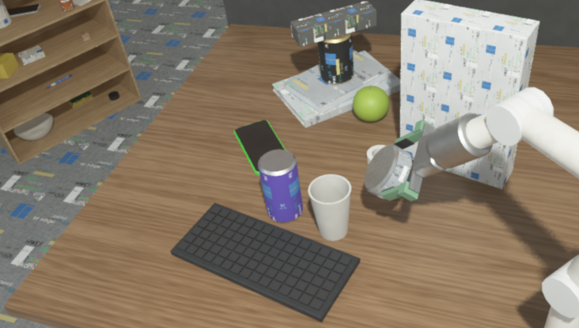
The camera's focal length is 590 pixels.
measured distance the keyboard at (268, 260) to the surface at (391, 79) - 55.8 cm
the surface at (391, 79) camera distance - 132.5 cm
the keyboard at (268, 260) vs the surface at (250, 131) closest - the keyboard at (268, 260)
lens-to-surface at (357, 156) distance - 117.0 cm
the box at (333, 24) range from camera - 121.3 cm
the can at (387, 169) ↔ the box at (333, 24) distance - 42.6 cm
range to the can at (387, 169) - 91.3 cm
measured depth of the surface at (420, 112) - 106.0 cm
